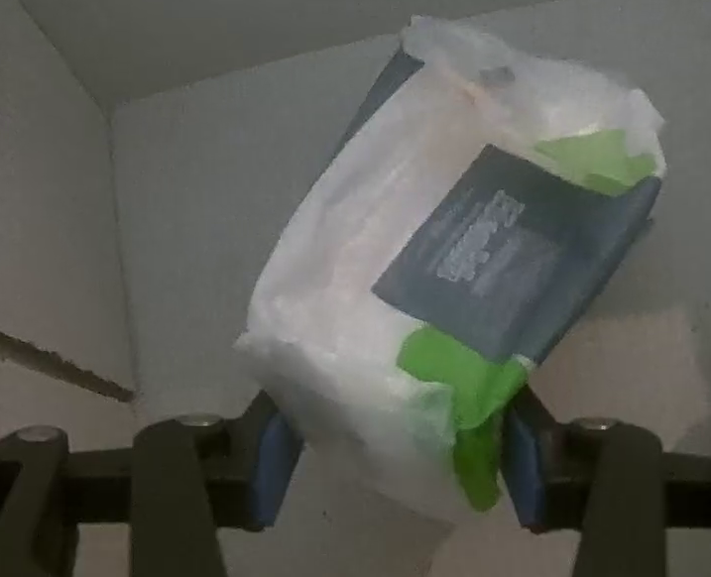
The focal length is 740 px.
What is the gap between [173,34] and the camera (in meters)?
0.208

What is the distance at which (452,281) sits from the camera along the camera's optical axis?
5.34 inches

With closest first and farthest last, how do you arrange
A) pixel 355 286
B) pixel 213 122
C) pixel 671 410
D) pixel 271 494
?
pixel 271 494, pixel 355 286, pixel 671 410, pixel 213 122

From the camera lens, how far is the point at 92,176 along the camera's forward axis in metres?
0.210

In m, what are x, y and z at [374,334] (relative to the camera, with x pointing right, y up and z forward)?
(0.003, -0.008, 0.131)

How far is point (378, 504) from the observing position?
7.53 inches

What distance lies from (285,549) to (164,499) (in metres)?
0.118

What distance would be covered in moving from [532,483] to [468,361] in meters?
0.028

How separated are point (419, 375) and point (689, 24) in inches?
6.59

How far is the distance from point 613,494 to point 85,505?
6.8 cm

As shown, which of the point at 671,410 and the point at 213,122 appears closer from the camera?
the point at 671,410

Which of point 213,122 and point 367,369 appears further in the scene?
point 213,122

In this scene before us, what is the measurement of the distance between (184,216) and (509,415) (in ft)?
0.429

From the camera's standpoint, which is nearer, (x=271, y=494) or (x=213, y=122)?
(x=271, y=494)

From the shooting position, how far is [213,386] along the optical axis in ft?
0.671

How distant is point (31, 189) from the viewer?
0.166 m

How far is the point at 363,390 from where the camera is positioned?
12.3 cm

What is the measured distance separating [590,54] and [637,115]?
0.084 m

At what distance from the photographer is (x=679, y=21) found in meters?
0.216

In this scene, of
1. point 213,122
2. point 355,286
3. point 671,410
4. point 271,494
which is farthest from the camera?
point 213,122

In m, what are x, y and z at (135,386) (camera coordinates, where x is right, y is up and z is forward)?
(-0.063, -0.029, 0.206)

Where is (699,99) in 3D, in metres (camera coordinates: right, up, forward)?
(0.107, 0.058, 0.208)

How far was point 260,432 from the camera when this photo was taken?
11.5 cm
